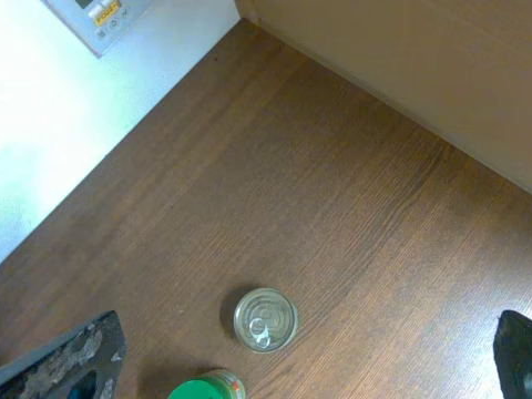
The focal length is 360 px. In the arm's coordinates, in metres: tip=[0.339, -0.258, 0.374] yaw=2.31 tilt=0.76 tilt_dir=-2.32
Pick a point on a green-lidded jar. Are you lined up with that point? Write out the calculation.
Green-lidded jar: at (217, 380)
Spot straight below the gripper: (335, 323)
Error right in the picture ≈ -0.129 m
Error up in the picture ≈ -0.061 m
Picture right, in the arm's axes = (cos(yaw), sin(yaw)) = (cos(2.31), sin(2.31)) = (-0.674, 0.739)
Picture up, in the arm's axes = (-sin(yaw), cos(yaw)) = (-0.739, -0.674)
Move = error right · picture right + error up · picture up = -0.129 · (-0.674, 0.739) + (-0.061) · (-0.739, -0.674) = (0.132, -0.054) m
Target = tip + move = (0.339, -0.258) + (0.132, -0.054) = (0.471, -0.312) m
Distance to move = √(0.132² + (-0.054)²) = 0.143 m
Lined up (within 0.02 m)? 0.143 ≥ 0.02, so no
